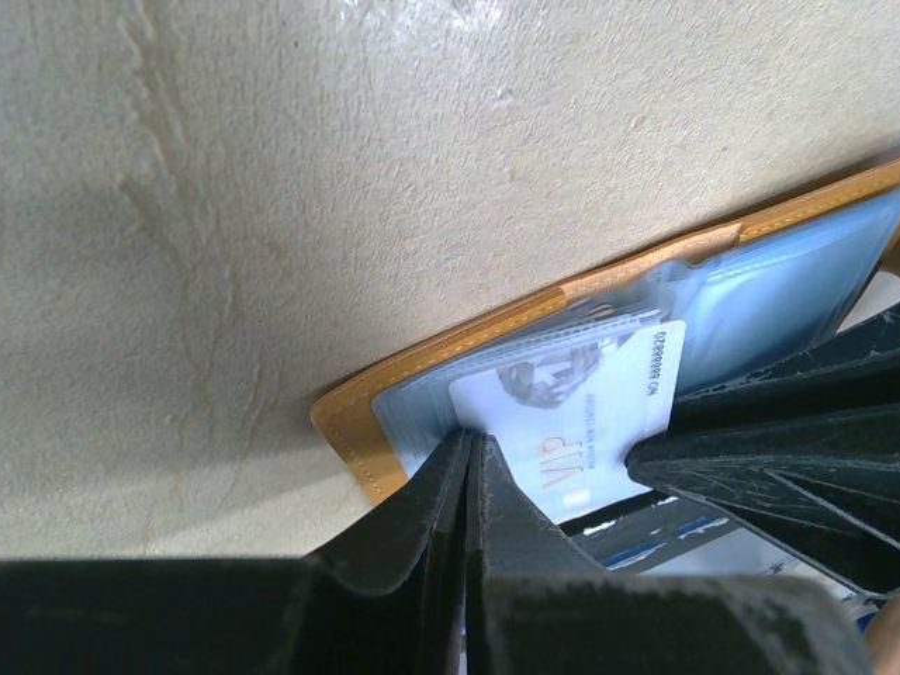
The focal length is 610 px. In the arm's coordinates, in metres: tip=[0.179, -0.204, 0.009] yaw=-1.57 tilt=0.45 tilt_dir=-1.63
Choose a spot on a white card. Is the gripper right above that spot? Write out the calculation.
White card: pixel (570, 404)
Spot straight below the gripper: (458, 417)
Error right in the image ≈ 0.024 m
Error up in the image ≈ 0.007 m
Image right, in the arm's axes = (cos(yaw), sin(yaw)) = (cos(-1.57), sin(-1.57)) = (0.001, -1.000)
Image up, in the arm's axes = (-sin(yaw), cos(yaw)) = (1.000, 0.001)
Move = error right × image right + error up × image up = 0.024 × (0.001, -1.000) + 0.007 × (1.000, 0.001) = (0.007, -0.024) m
Target = tip + move = (0.179, -0.204) + (0.007, -0.024) = (0.186, -0.228) m
Length of the move = √(0.007² + (-0.024)²) = 0.025 m
Lined up (within 0.02 m)? 0.025 ≥ 0.02, so no
